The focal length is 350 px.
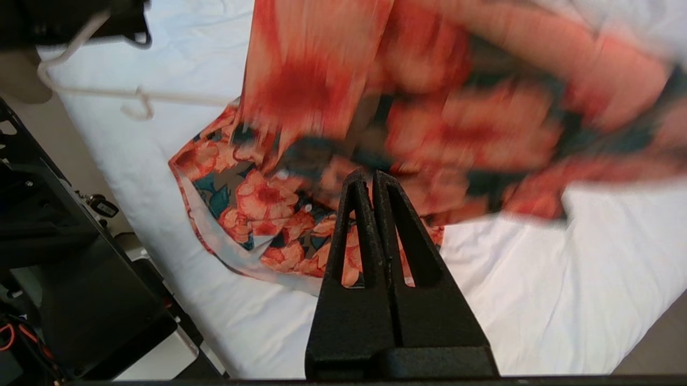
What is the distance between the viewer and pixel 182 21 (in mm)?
689

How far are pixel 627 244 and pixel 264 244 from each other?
660mm

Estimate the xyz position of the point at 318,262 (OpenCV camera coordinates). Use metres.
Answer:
(-0.045, 0.112, 0.569)

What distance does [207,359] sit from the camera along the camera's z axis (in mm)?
493

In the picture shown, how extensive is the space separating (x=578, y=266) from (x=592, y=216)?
106 millimetres

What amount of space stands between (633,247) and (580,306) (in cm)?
16.9

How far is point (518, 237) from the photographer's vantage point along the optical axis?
2.025 ft

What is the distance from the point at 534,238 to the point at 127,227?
72.5 centimetres

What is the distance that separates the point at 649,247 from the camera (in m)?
0.641

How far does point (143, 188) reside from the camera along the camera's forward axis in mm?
583

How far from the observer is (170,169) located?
0.594 meters

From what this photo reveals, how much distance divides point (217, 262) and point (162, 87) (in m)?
0.349

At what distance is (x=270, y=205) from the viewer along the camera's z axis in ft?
1.942

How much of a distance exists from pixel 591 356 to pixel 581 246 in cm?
18.3

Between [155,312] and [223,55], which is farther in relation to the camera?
[223,55]

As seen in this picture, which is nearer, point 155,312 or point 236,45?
point 155,312

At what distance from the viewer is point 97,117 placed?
1.993ft

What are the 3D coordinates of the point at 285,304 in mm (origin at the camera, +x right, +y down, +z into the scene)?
(-97, 175, 549)

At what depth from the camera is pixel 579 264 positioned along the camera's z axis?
611 mm

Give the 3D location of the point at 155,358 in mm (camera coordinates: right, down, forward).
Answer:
(-261, 226, 470)
